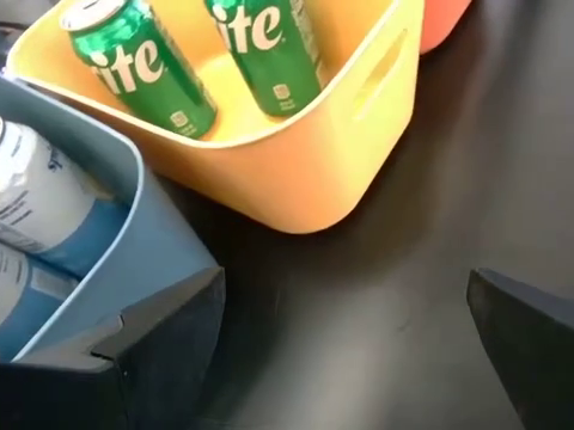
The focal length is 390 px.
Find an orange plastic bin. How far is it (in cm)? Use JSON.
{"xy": [287, 169], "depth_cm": 19.8}
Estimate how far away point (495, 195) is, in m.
0.252
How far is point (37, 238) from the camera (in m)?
0.241
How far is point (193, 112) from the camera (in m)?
0.334
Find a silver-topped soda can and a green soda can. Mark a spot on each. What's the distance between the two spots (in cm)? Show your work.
Silver-topped soda can: pixel (5, 183), depth ≈ 21.3 cm
Green soda can: pixel (263, 25), depth ≈ 26.9 cm
Difference across the image ≈ 17.9 cm
Depth difference = 26.9 − 21.3 = 5.6 cm
Straight-line distance = √(difference across the image² + depth difference²) = √(17.9² + 5.6²) = 18.8 cm
